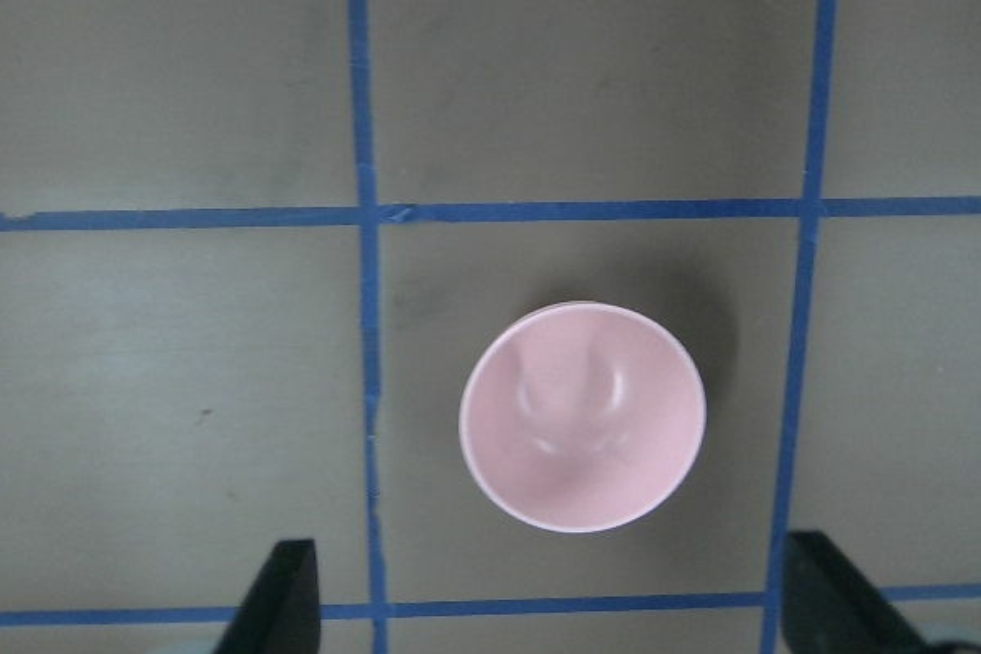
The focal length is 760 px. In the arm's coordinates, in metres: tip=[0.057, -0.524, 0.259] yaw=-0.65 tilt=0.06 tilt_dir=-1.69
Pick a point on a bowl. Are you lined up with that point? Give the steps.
Bowl: pixel (580, 411)
Spot straight below the gripper: (503, 331)
Offset right in the image ≈ 0.045 m
Offset up in the image ≈ -0.060 m
Image right, in the arm's axes = (cos(yaw), sin(yaw)) = (cos(-0.65), sin(-0.65)) = (0.796, -0.605)
Image up, in the arm's axes = (-sin(yaw), cos(yaw)) = (0.605, 0.796)
Move = offset right * image right + offset up * image up = 0.045 * (0.796, -0.605) + (-0.060) * (0.605, 0.796) = (0.000, -0.075) m
New position = tip + move = (0.057, -0.524) + (0.000, -0.075) = (0.057, -0.599) m
Distance to move = sqrt(0.000^2 + (-0.075)^2) = 0.075 m
Lined up (within 0.02 m)? 0.075 >= 0.02, so no
